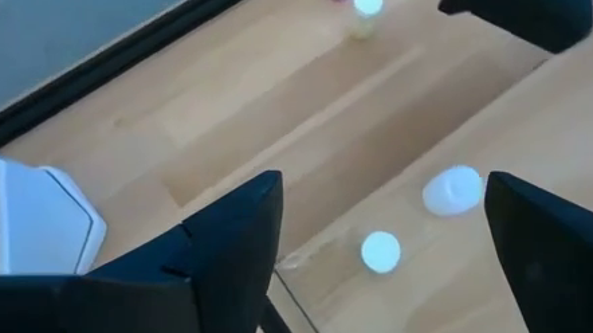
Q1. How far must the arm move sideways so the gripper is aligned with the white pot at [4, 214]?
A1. 21.3 cm left

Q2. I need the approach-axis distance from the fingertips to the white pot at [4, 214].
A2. 12.5 cm

